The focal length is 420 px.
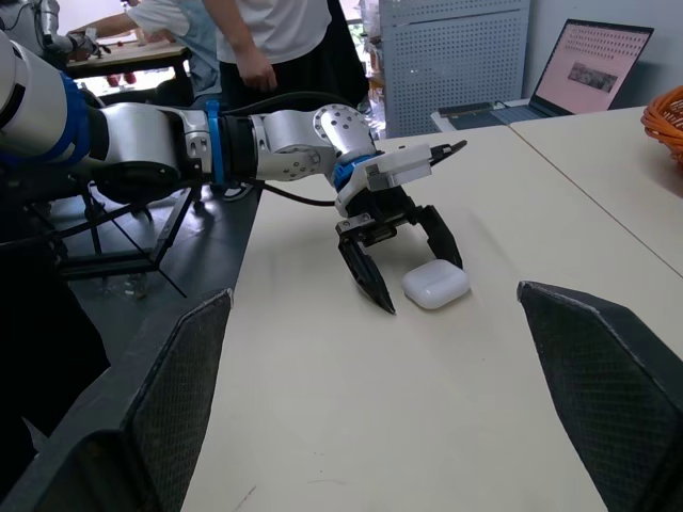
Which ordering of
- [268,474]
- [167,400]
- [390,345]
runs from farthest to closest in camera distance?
[390,345] > [268,474] > [167,400]

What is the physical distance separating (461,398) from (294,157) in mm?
246

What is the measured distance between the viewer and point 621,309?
2.97 inches

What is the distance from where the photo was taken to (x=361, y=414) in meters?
0.282

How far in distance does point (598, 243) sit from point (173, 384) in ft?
1.447

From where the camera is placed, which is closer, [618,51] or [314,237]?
[314,237]

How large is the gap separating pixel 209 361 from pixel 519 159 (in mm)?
588

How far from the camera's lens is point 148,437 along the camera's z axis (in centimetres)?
6.1

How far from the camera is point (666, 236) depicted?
15.95 inches

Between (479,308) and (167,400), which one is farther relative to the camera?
(479,308)

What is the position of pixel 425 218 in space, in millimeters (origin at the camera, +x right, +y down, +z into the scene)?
(77, -38, 398)

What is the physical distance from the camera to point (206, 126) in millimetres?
354

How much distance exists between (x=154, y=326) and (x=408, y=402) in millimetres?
243

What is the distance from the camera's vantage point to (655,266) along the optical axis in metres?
0.373

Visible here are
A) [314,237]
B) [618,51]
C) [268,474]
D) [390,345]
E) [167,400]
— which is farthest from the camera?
[618,51]

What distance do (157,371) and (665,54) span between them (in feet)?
3.878

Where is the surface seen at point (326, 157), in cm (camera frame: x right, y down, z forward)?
(-1.7, -9.5, 39.2)

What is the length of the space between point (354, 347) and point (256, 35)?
0.930m

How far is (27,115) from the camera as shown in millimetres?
262

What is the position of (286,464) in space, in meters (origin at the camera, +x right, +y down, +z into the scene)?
(-0.036, 0.130, 0.259)

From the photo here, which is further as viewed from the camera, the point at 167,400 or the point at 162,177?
the point at 162,177

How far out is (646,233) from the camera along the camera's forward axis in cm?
41.4

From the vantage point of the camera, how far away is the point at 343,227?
0.374 m
